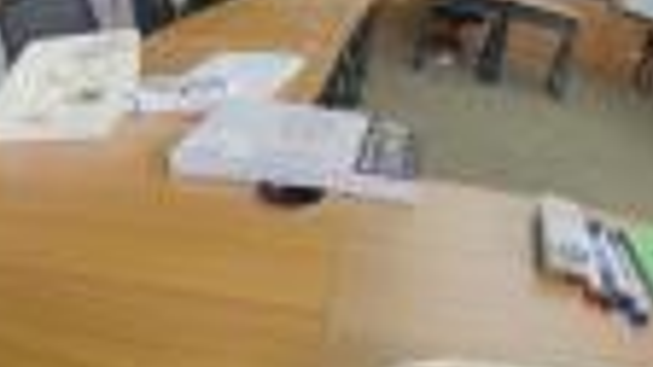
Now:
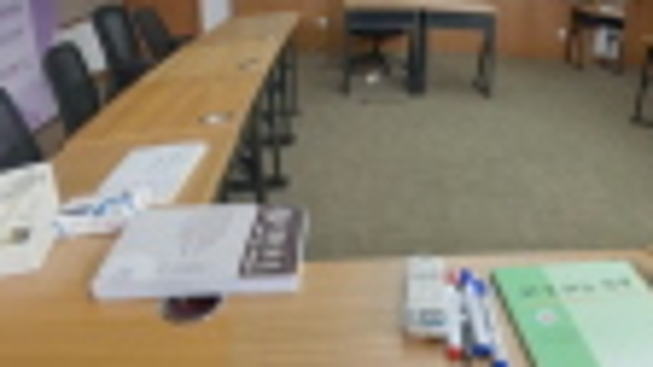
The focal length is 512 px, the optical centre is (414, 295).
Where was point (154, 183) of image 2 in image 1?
[247, 80]
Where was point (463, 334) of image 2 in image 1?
[603, 279]
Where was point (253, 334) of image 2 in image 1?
[365, 235]
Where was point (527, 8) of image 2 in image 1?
[607, 22]
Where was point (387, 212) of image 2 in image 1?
hidden
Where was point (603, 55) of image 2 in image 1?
out of view
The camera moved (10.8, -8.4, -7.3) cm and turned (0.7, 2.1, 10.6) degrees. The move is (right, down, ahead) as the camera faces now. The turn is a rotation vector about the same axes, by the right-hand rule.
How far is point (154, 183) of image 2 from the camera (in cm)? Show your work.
In image 1: (247, 80)
Lens distortion: too large to triangulate
Depth ≈ 85.1 cm
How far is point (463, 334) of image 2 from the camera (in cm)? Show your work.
In image 1: (603, 279)
Lens distortion: too large to triangulate
Depth ≈ 56.4 cm
